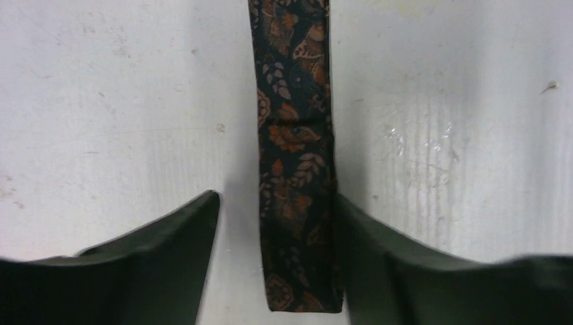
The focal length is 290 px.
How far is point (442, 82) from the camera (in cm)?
13.5
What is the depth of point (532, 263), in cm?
3.3
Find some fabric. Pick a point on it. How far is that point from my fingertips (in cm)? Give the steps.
Where the fingertips would meet: at (274, 199), depth ≈ 14.9 cm
Fabric: at (289, 22), depth ≈ 13.0 cm
Ahead = object depth − fingertip depth = 13.0 − 14.9 = -1.9 cm
Right of the fingertips ≈ 0.7 cm
Down from the fingertips ≈ -8.1 cm
Distance = √(ahead² + right² + down²) = √((-1.9)² + 0.7² + (-8.1)²) = 8.3 cm
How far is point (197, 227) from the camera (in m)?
0.114
